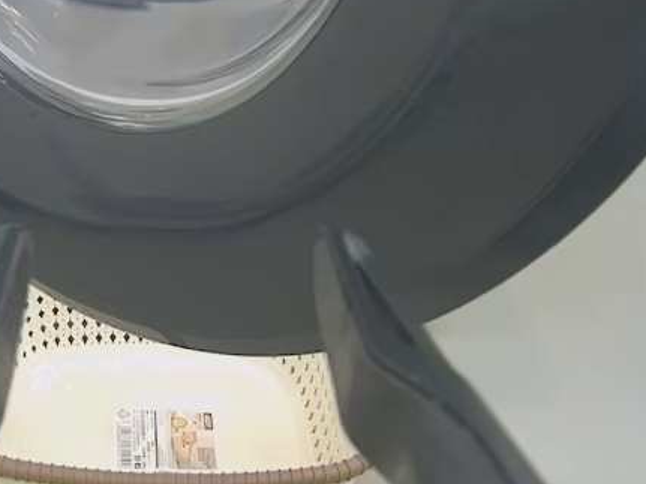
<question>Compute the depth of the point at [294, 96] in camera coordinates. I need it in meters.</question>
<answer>About 0.266 meters from the camera.</answer>
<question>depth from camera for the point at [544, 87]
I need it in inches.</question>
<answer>8.2 inches from the camera.</answer>
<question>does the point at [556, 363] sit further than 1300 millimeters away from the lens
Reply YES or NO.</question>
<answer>NO</answer>
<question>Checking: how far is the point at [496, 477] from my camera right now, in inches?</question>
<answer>That's 2.7 inches.</answer>
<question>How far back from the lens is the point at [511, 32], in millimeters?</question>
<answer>Around 208 millimeters.</answer>
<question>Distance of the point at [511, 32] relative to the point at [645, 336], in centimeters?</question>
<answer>That's roughly 64.3 centimeters.</answer>
